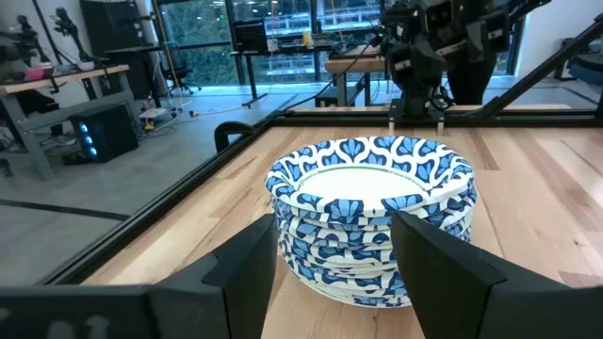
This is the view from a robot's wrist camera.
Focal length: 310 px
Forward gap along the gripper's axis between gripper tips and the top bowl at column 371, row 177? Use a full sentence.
The fingertips would come level with the top bowl at column 371, row 177 after a forward move of 8.3 inches.
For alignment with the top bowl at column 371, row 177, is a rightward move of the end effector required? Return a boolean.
True
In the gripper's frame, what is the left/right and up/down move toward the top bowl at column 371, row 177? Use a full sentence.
To line the gripper up with the top bowl at column 371, row 177 in its own frame, it should move 2.4 inches to the right and 2.4 inches down.
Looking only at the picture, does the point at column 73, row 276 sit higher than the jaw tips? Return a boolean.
False.
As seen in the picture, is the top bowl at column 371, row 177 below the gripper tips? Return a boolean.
False.
